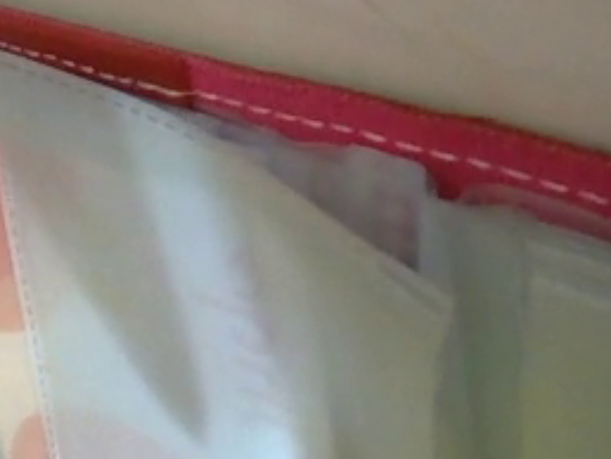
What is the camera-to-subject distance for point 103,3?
0.091m

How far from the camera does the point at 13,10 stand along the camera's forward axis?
0.102 m

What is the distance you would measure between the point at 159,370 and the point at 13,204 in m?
0.028

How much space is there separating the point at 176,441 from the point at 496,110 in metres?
0.059

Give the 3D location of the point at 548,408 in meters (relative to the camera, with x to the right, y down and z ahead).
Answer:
(0.018, 0.013, 0.068)

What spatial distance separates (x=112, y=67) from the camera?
0.090 meters

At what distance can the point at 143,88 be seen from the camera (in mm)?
88

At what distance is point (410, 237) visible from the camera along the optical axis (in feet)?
0.231

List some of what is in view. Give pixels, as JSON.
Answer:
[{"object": "clear sleeve", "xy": [327, 334]}]

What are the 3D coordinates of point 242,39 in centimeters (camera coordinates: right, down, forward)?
(-0.5, -1.6, 8.0)

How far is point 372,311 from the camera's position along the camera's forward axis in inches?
2.95

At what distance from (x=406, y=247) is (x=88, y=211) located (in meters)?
0.041

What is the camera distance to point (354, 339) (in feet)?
0.254

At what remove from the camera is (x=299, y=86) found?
0.247 ft

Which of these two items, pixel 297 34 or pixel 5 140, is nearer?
pixel 297 34
